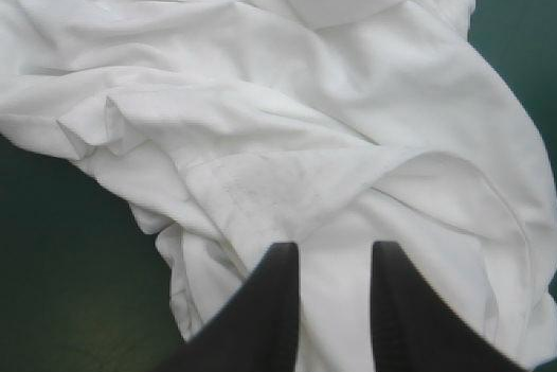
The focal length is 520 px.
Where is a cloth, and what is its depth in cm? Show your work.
Pixel: (267, 92)
Edge pixels: (77, 167), (549, 167)
Apparent size = 549 − 77 = 472 px
Physical size ≈ 25.7 cm
Distance = focal length × physical size ÷ apparent size = 520 × 25.7 ÷ 472 = 28.3 cm
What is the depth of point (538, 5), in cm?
30.8
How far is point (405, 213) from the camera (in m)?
0.29
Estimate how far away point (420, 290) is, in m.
0.09
